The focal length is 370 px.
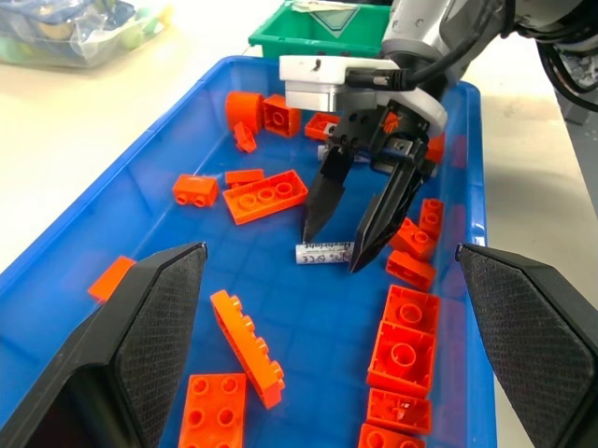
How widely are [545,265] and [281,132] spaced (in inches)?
11.81

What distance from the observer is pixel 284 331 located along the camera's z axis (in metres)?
0.219

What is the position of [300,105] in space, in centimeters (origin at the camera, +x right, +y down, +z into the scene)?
(0.0, -7.0, 21.0)

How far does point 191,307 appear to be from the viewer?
0.091 meters

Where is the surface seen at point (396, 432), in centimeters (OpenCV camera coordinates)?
(4.4, 9.6, 16.8)

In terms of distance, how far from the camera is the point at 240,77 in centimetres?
35.0

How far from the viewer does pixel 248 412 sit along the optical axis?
0.187m

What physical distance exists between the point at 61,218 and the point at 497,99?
441 mm

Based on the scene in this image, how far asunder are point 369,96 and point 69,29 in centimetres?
40.5

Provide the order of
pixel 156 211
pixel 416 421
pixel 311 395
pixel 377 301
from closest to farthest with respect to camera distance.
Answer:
pixel 416 421 < pixel 311 395 < pixel 377 301 < pixel 156 211

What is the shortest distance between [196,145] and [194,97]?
39 mm

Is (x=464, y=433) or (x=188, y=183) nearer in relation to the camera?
(x=464, y=433)

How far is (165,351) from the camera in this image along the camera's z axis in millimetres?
73

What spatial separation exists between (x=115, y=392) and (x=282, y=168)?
0.274 meters

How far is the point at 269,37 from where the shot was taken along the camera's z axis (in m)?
0.347

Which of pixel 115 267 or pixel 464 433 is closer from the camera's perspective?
pixel 464 433

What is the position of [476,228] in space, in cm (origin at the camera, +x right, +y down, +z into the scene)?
(9.3, 0.1, 19.2)

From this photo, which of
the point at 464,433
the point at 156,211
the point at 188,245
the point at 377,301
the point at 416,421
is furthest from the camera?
the point at 156,211

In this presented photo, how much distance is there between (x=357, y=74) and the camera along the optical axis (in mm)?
192

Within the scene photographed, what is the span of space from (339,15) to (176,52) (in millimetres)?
247

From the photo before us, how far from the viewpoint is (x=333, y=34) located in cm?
43.1

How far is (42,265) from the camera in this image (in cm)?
19.0

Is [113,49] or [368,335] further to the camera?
[113,49]
